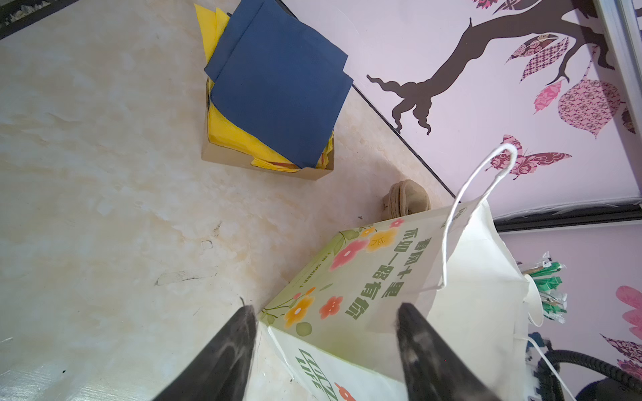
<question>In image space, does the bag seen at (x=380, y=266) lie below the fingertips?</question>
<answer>no</answer>
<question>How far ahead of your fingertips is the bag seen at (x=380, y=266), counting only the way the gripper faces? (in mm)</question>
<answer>123 millimetres</answer>
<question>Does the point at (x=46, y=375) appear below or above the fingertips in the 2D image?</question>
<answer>below</answer>
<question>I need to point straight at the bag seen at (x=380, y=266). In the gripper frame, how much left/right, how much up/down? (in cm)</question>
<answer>right: 6.3 centimetres, down: 9.2 centimetres</answer>
